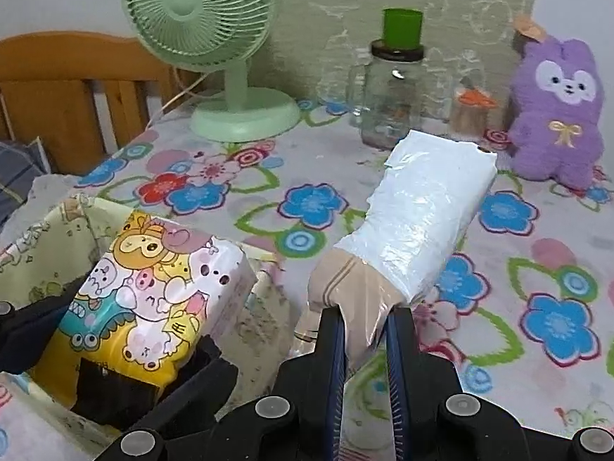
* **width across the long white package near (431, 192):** 3 centimetres
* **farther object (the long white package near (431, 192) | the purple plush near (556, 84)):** the purple plush
